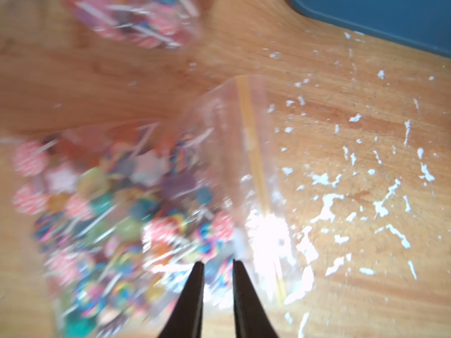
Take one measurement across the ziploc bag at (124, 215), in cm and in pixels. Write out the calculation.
True span: about 21.8 cm
Edges: (32, 233), (276, 186)
Apparent span = sqrt((276 - 32)^2 + (233 - 186)^2) = 248 px
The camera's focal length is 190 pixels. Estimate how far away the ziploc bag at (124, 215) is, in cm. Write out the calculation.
Distance = focal length * true span / apparent span = 190 * 21.8 / 248 = 16.7 cm
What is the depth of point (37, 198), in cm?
16.1
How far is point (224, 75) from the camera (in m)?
0.167
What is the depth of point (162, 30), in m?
0.143
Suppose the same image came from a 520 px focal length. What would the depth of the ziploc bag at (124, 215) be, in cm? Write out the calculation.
Distance = focal length * true span / apparent span = 520 * 21.8 / 248 = 45.7 cm
